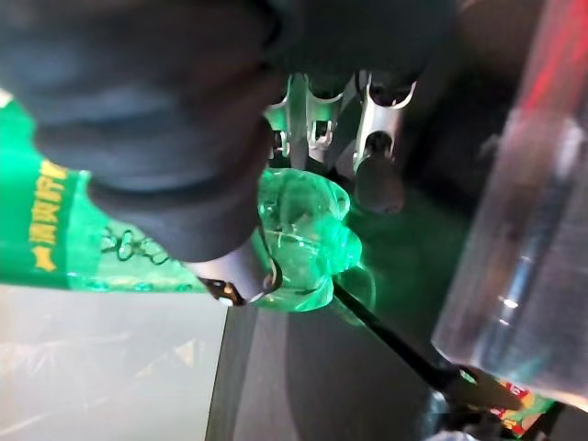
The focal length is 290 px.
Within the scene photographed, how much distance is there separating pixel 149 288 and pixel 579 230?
0.165m

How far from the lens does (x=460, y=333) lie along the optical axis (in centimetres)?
13.0

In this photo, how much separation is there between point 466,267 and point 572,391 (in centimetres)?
5.6

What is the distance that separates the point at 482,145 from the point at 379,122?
46 millimetres

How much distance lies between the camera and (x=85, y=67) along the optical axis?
0.039 m

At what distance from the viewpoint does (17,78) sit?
0.042 meters

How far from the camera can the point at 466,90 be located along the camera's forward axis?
12.9 cm

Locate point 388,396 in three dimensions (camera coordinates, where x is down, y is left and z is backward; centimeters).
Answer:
(9.7, -6.5, -17.4)

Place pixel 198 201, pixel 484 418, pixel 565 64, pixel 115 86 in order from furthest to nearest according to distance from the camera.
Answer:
pixel 484 418, pixel 565 64, pixel 198 201, pixel 115 86

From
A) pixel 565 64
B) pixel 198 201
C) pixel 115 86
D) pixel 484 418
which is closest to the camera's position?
pixel 115 86

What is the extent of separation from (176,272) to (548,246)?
14.4cm

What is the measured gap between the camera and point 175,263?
4.82 inches

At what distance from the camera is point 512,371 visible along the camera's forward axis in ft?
0.385

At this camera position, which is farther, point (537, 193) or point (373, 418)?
point (373, 418)

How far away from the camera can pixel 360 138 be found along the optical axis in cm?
12.8

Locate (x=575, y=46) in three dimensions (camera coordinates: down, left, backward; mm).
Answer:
(-65, -103, -98)

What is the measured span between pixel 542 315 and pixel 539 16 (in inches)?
4.45

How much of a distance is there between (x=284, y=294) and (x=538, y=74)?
0.133 meters

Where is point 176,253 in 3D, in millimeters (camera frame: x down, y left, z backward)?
(5, 28, -78)

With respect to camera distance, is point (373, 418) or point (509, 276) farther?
point (373, 418)

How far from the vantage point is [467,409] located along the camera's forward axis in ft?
0.479

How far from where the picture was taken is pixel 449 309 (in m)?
0.133

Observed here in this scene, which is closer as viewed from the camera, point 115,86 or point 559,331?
point 115,86
